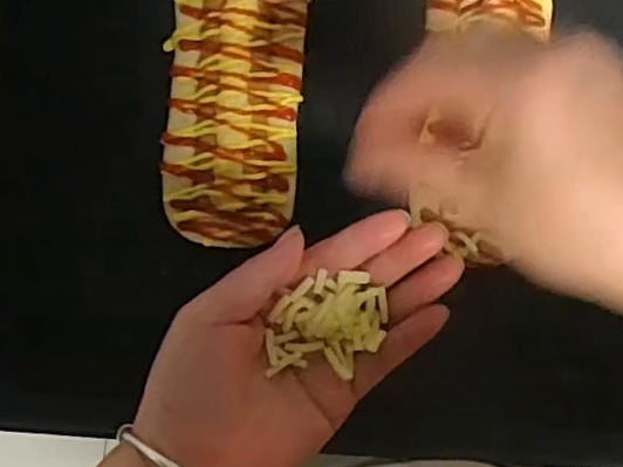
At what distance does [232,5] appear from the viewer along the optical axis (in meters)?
0.429

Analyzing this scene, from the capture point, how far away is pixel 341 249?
340 mm

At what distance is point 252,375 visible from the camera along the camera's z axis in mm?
325

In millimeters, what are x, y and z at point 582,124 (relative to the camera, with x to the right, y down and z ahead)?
(88, -35, 235)

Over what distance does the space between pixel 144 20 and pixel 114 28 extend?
0.024 metres

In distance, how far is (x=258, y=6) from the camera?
1.421ft

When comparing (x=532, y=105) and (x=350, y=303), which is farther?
(x=350, y=303)

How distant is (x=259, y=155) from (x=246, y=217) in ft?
0.124

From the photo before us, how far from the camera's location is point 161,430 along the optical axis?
0.994 ft

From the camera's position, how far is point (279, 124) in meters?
0.444

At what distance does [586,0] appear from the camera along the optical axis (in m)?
0.718

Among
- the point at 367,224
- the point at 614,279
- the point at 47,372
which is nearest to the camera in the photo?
the point at 614,279

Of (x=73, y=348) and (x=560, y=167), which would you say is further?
(x=73, y=348)

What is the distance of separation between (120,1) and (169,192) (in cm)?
15.0

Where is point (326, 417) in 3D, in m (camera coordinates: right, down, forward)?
(0.007, 0.088, 0.339)

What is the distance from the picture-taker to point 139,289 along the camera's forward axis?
0.490 meters

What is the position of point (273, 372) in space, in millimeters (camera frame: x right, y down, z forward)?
(-17, 64, 329)

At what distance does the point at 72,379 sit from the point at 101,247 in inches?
3.44

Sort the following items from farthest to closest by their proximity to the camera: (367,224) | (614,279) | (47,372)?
(47,372) > (367,224) > (614,279)

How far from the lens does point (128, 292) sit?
48.4 centimetres

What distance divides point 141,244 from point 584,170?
1.090 feet

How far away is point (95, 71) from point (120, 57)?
2.1 cm

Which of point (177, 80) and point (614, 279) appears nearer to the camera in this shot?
point (614, 279)
